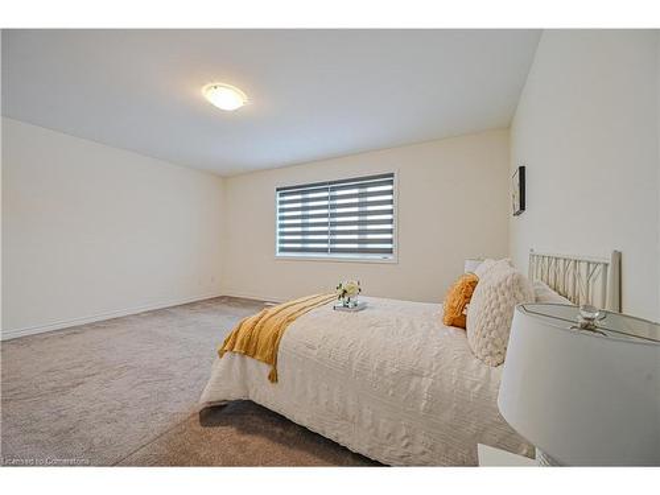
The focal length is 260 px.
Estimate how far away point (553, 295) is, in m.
1.151
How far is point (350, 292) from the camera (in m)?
2.018
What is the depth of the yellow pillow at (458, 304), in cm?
155.9
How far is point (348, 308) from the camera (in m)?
1.915
